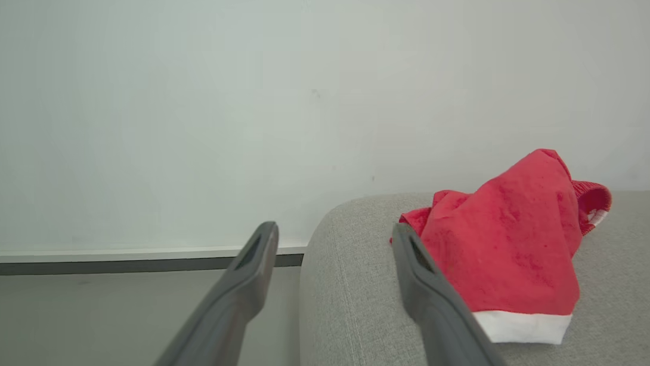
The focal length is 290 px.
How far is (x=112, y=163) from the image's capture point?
59.9 cm

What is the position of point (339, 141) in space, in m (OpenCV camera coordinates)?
(0.029, -0.087, 0.621)

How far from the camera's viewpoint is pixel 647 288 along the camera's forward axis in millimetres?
222

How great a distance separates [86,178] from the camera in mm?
606

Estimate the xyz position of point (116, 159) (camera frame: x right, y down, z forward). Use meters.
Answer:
(-0.416, -0.047, 0.596)

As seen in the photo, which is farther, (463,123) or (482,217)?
(463,123)

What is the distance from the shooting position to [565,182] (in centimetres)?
23.7

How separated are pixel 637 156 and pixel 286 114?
91.4cm

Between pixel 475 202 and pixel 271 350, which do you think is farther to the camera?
pixel 271 350

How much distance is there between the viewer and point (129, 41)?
510 mm

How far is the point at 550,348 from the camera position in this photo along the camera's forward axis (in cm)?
18.4

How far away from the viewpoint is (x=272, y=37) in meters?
0.527

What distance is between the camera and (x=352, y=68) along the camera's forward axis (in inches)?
22.07

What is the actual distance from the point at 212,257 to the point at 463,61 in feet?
2.307

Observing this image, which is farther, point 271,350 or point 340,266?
point 271,350

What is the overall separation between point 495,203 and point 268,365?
498mm

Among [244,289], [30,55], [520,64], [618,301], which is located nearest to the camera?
[244,289]

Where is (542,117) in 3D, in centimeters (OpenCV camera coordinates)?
(48.8, -14.9, 63.5)

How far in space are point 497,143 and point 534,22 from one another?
24.0cm

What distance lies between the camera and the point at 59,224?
0.648m

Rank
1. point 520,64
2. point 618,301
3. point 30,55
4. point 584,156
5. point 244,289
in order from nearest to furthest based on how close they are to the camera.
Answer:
point 244,289 → point 618,301 → point 30,55 → point 520,64 → point 584,156

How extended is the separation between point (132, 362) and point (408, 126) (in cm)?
71.3

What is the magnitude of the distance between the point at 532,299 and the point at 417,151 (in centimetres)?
49.9
